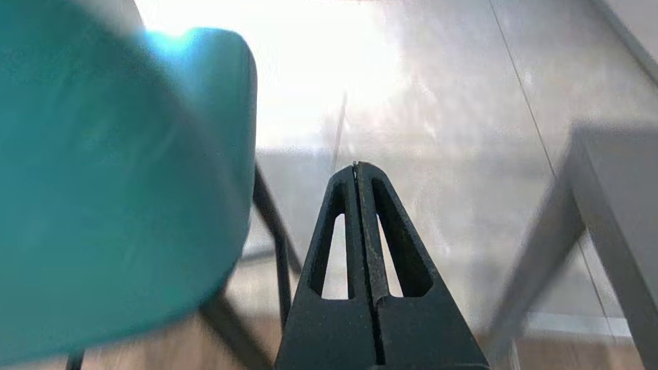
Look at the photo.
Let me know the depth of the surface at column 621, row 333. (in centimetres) about 77.9 cm
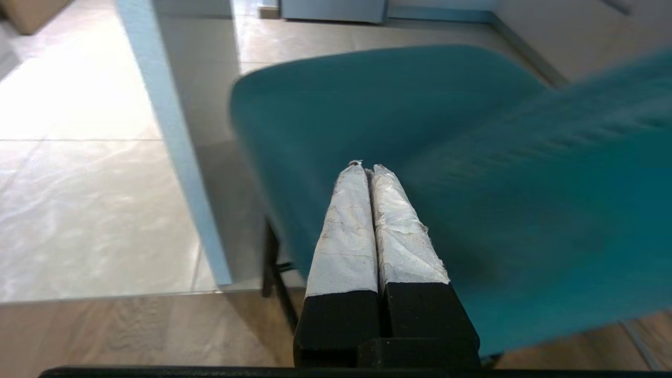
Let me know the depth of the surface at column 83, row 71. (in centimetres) about 147.5 cm
